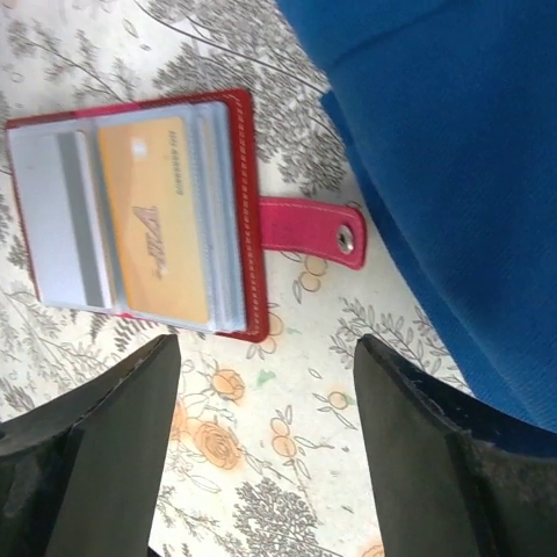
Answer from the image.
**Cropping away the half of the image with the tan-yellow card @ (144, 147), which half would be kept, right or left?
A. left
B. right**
B

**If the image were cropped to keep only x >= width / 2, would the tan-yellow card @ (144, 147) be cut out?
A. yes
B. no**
A

